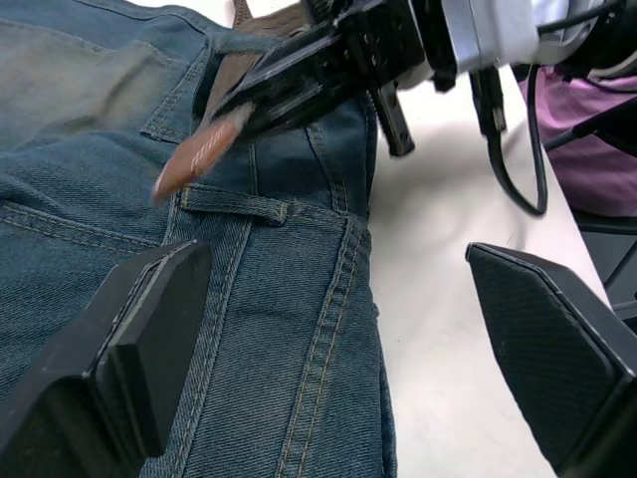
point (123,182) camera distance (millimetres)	202
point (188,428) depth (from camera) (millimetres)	157
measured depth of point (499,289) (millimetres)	90
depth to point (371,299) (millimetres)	206
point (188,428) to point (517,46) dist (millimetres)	210
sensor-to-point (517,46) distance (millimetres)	165
